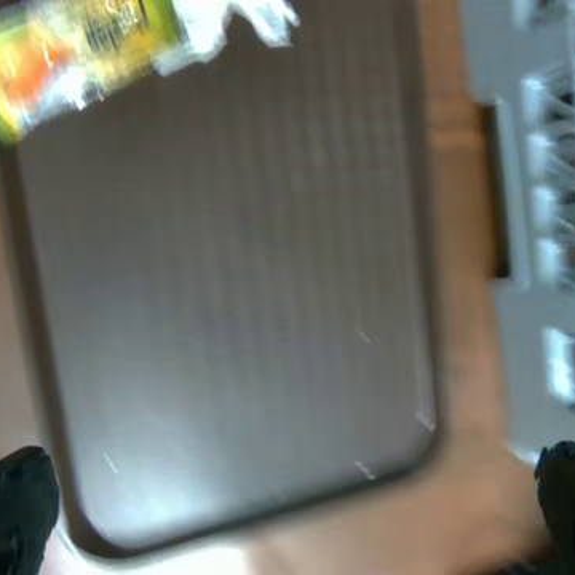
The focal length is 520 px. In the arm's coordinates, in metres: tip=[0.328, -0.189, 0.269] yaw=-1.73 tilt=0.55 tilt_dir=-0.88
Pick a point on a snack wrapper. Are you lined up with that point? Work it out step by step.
Snack wrapper: at (47, 55)
Spot straight below the gripper: (140, 314)
Gap right in the image ≈ -0.054 m
Gap up in the image ≈ 0.155 m
Image right, in the arm's axes = (cos(yaw), sin(yaw)) = (cos(-1.73), sin(-1.73)) = (-0.159, -0.987)
Image up, in the arm's axes = (-sin(yaw), cos(yaw)) = (0.987, -0.159)
Move = gap right × image right + gap up × image up = -0.054 × (-0.159, -0.987) + 0.155 × (0.987, -0.159) = (0.162, 0.029) m
Goal = tip + move = (0.328, -0.189) + (0.162, 0.029) = (0.490, -0.160) m
Distance to move = √(0.162² + 0.029²) = 0.165 m
Lined up (within 0.02 m)? 0.165 ≥ 0.02, so no
